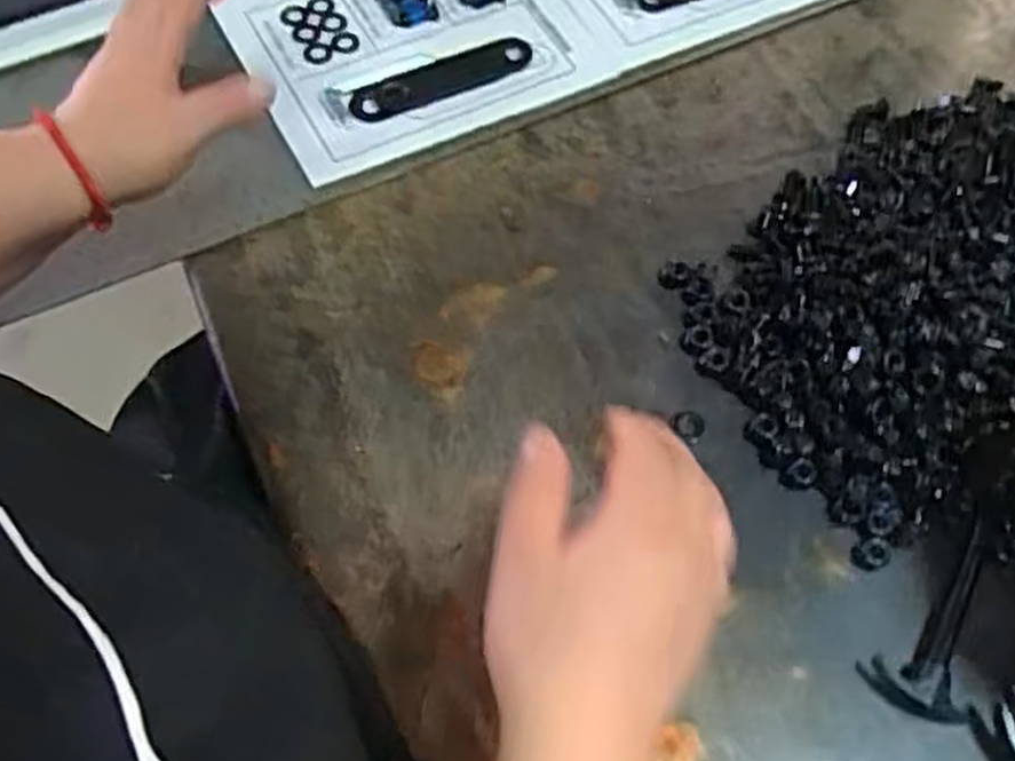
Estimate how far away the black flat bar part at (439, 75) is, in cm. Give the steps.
Edges: (347, 112), (531, 49)
Real size ≈ 13.1 cm
Apparent size = √((531 − 347)² + (112 − 49)²) = 194 px
Focal length ≈ 890 px
Distance = focal length × real size / apparent size = 890 × 13.1 / 194 = 60.1 cm
